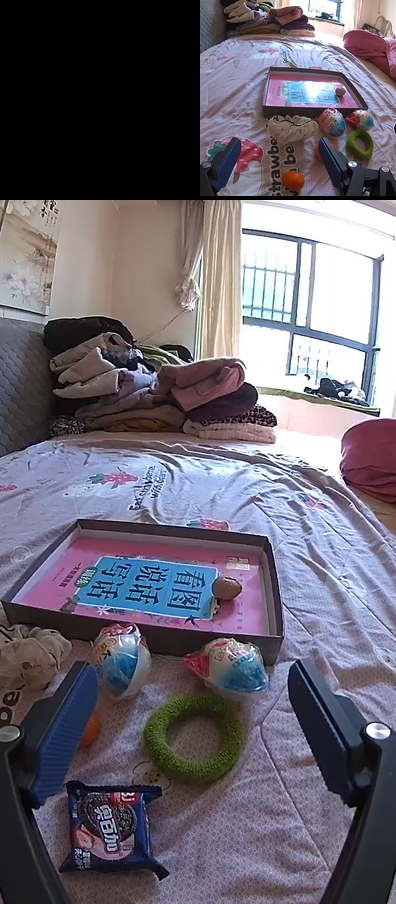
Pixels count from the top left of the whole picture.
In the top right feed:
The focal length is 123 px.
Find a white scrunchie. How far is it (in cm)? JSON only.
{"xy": [293, 129], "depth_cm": 20.6}
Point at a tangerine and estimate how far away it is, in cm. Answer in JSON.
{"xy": [293, 180], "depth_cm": 16.8}
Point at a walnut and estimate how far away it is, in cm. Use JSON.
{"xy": [340, 91], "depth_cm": 36.3}
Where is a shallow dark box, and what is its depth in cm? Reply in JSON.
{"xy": [302, 110], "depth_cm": 29.0}
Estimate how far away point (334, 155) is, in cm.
8.4
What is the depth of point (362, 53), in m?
0.727
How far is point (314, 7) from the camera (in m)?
2.373
